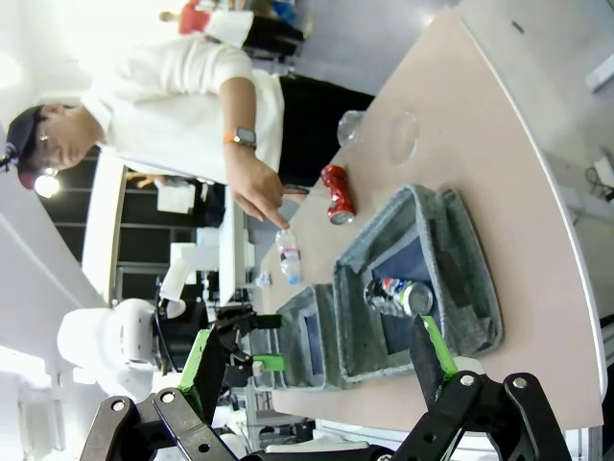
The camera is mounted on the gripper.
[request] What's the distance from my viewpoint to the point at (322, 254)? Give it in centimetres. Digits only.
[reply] 86.3
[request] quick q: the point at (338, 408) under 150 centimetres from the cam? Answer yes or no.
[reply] Yes
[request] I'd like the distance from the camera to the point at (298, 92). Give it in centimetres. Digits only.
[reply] 88.1
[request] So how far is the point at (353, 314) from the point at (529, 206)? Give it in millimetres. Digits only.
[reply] 372
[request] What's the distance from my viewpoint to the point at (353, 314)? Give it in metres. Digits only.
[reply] 0.621
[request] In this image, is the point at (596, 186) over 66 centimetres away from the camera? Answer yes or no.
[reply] Yes
